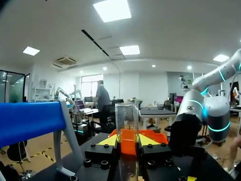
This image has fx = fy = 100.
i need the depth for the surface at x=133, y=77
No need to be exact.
It's about 5.3 m away.
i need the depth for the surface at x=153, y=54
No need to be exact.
It's about 3.4 m away.
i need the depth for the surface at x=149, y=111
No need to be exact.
It's about 1.9 m away.
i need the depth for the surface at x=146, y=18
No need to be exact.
It's about 1.7 m away.
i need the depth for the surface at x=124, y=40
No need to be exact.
It's about 2.6 m away.
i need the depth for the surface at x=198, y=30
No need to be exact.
It's about 1.5 m away.
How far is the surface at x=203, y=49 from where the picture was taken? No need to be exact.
About 2.3 m from the camera.
